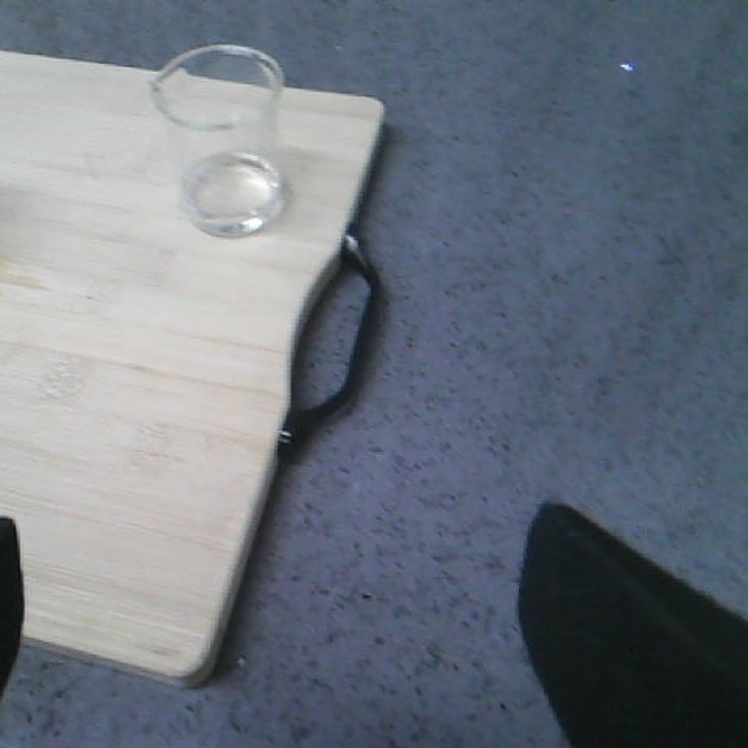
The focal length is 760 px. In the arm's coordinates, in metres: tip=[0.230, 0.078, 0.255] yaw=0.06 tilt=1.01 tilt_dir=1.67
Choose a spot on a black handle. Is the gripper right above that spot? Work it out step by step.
Black handle: pixel (303, 419)
Spot straight below the gripper: (321, 746)
Gap right in the image ~ 0.000 m
Gap up in the image ~ 0.103 m
Image right, in the arm's axes = (cos(yaw), sin(yaw)) = (cos(0.06), sin(0.06)) = (0.998, 0.060)
Image up, in the arm's axes = (-sin(yaw), cos(yaw)) = (-0.060, 0.998)
Move = gap right * image right + gap up * image up = 0.000 * (0.998, 0.060) + 0.103 * (-0.060, 0.998) = (-0.006, 0.103) m
Goal = tip + move = (0.230, 0.078) + (-0.006, 0.103) = (0.224, 0.181) m
Distance to move = sqrt((-0.006)**2 + 0.103**2) = 0.103 m
Lined up (within 0.02 m)? 0.103 >= 0.02, so no
